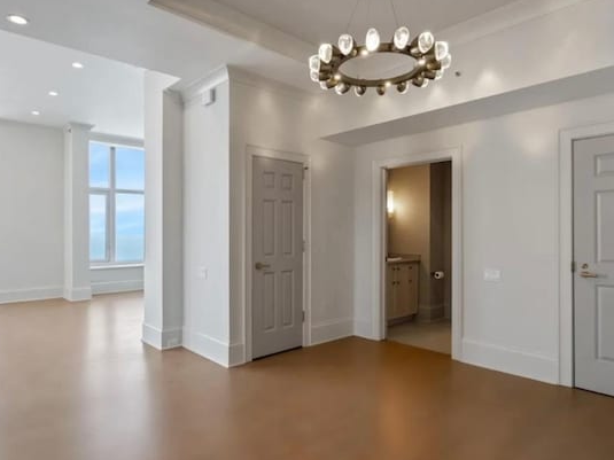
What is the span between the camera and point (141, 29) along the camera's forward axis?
339 cm

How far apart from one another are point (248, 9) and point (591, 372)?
426 cm

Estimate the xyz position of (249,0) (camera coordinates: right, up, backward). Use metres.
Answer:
(-0.46, 1.85, -3.45)

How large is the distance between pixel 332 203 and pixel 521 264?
7.41 feet

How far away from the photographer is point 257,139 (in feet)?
14.9

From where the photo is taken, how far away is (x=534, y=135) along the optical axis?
13.1 ft

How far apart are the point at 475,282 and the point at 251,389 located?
2.51 meters

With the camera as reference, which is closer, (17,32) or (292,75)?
(17,32)

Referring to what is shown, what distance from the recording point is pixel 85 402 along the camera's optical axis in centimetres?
336

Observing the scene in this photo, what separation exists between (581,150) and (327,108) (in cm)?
265

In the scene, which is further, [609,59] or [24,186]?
[24,186]

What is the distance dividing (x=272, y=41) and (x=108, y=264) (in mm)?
7428

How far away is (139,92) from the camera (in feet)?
21.7

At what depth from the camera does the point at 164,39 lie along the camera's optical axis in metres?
3.59

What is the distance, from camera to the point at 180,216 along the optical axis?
5.02 m

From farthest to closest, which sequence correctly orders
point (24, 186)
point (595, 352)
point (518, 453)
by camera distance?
point (24, 186) → point (595, 352) → point (518, 453)

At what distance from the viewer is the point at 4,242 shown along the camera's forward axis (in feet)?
26.0

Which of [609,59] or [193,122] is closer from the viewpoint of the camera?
[609,59]

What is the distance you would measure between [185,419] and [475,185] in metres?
3.51

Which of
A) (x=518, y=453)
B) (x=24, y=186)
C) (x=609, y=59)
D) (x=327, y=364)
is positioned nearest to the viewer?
(x=518, y=453)

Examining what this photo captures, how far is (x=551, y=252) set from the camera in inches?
152

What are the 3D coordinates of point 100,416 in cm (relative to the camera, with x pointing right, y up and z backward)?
(-155, -140, -309)

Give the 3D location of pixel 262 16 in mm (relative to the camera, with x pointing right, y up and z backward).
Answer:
(-391, 1854, -3709)
